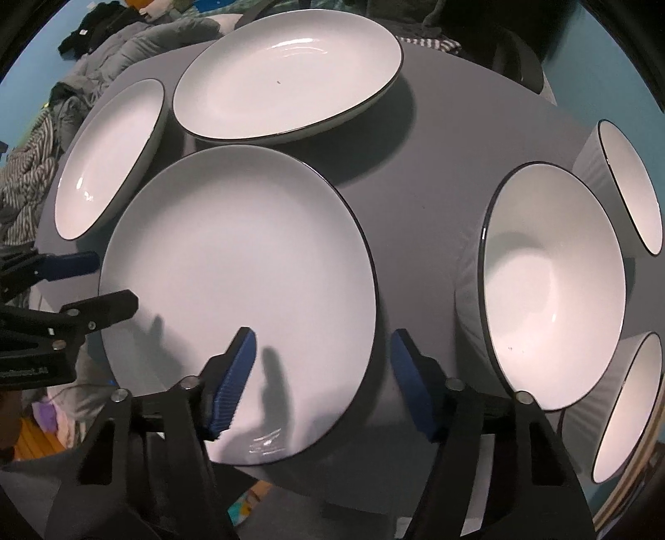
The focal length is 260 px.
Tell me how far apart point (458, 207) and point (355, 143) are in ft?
0.24

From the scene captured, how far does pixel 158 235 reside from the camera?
13.7 cm

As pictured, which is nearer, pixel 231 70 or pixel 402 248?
pixel 402 248

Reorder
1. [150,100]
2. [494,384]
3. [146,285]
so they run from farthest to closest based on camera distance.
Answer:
[150,100]
[146,285]
[494,384]

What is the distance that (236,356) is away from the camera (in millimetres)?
85

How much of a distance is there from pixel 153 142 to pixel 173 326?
5.01 inches

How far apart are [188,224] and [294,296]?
0.08 meters

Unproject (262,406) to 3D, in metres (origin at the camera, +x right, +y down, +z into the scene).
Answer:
(-0.031, 0.072, 0.116)

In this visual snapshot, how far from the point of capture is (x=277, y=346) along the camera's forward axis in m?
0.12

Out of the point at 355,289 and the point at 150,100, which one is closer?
the point at 355,289

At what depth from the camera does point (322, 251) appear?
12.5 cm

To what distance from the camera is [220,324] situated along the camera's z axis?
0.13 metres

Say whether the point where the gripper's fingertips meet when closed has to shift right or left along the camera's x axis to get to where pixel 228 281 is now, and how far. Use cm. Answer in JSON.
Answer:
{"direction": "left", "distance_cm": 5.3}

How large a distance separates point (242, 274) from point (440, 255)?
10.7 cm

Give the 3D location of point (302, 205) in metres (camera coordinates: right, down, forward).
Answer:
(-0.010, -0.031, 0.126)

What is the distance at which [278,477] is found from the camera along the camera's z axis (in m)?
0.11

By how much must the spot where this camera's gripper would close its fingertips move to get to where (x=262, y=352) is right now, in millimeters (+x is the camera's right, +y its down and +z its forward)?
(-32, 7, -5)

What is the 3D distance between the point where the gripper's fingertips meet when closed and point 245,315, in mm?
43

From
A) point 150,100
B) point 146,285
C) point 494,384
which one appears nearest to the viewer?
point 494,384

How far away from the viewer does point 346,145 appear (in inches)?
5.66

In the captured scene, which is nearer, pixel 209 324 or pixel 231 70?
pixel 209 324

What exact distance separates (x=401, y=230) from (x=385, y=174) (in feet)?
0.11

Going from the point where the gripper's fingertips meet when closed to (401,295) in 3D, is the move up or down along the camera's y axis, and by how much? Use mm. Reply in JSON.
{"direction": "up", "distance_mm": 22}

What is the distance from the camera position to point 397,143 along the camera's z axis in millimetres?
141

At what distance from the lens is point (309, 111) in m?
0.14

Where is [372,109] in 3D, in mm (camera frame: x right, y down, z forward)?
(33, -106, 147)

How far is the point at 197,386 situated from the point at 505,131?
23.2 cm
